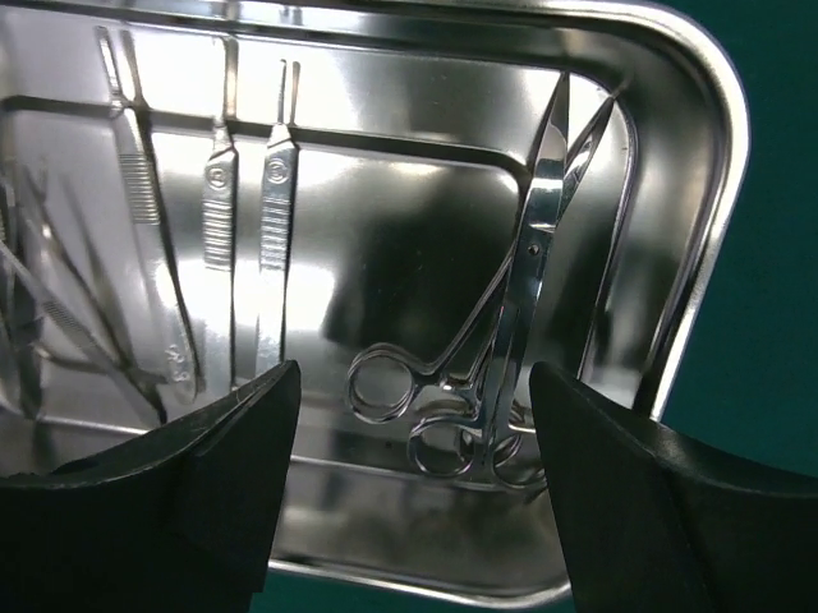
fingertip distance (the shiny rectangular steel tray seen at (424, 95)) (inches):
3
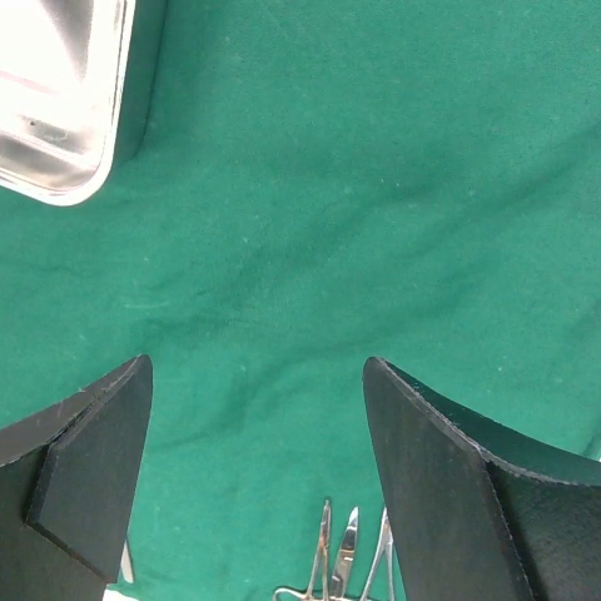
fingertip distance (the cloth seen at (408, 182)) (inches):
5
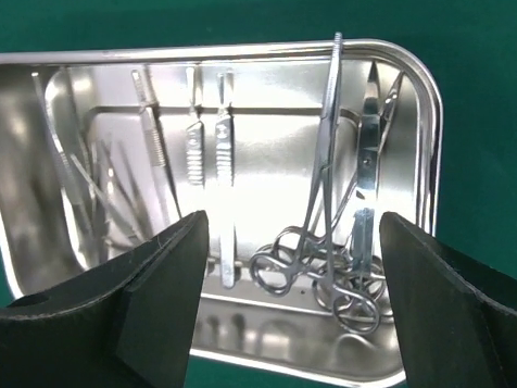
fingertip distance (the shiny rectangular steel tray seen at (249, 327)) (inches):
5
